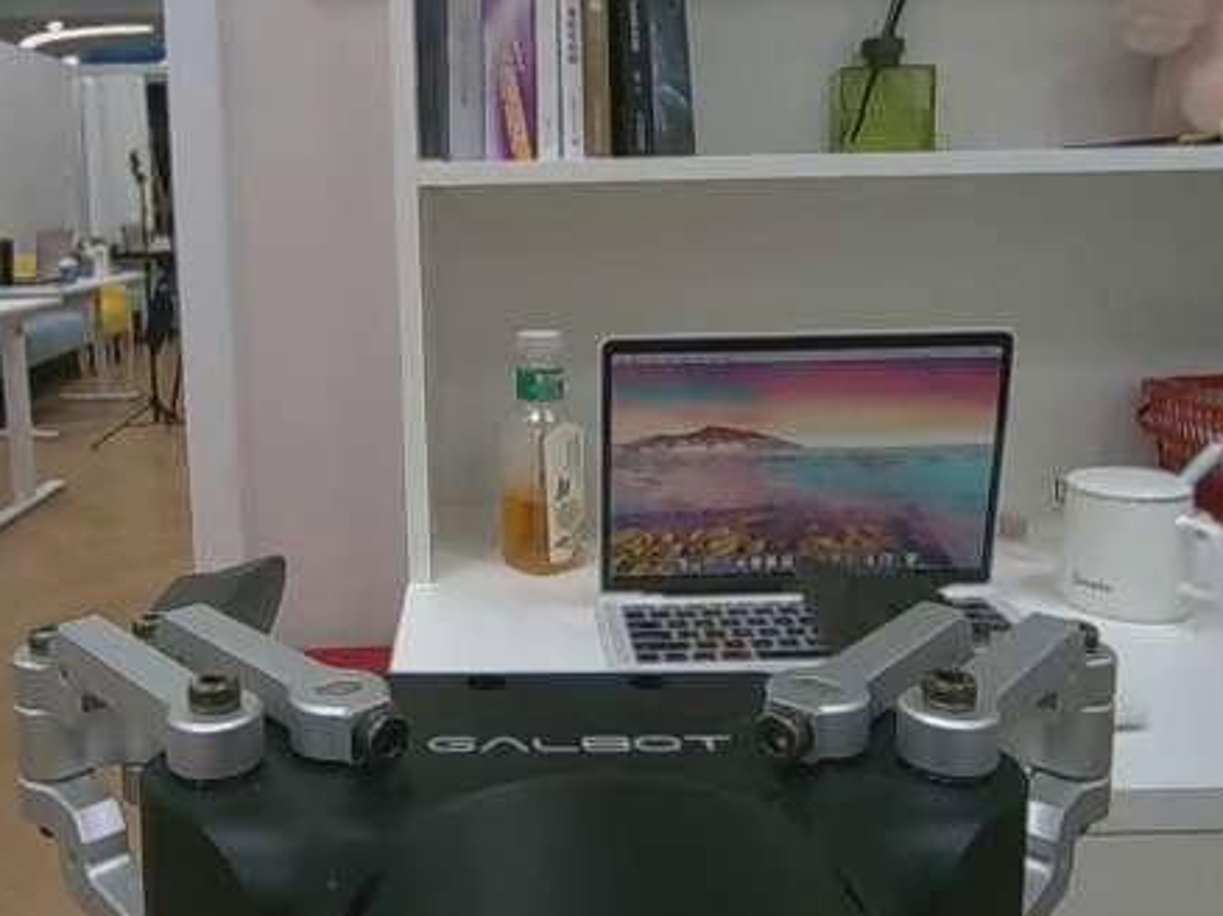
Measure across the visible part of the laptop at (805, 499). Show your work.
Real size ≈ 29.6 cm
Edges: (601, 499), (995, 499)
Apparent size = 995 - 601 = 394 px
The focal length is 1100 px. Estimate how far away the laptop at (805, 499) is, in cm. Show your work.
Distance = focal length * real size / apparent size = 1100 * 29.6 / 394 = 82.6 cm
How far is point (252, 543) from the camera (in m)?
1.161
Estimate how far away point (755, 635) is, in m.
0.765
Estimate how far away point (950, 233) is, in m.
1.118
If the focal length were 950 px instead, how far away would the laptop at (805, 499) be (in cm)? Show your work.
Distance = focal length * real size / apparent size = 950 * 29.6 / 394 = 71.4 cm
